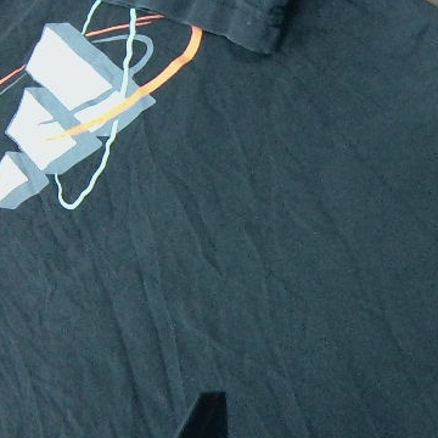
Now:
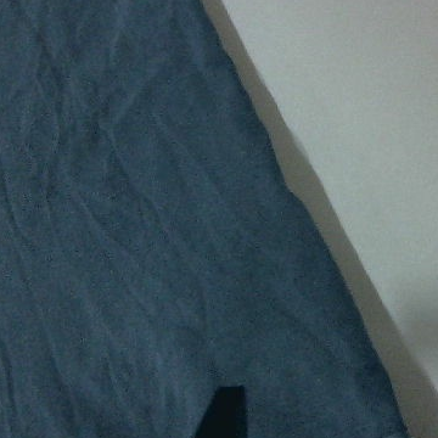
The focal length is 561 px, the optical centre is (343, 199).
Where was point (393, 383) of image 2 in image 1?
out of view
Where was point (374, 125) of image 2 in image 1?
out of view
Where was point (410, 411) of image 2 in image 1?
out of view
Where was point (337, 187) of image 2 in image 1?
out of view
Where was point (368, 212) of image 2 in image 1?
out of view
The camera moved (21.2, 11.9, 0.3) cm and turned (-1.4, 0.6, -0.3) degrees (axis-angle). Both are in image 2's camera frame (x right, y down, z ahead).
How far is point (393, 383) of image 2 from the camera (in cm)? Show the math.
In image 1: out of view, so can't triangulate
Depth ≈ 17.3 cm
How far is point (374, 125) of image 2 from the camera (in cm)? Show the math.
In image 1: out of view, so can't triangulate
Depth ≈ 19.3 cm
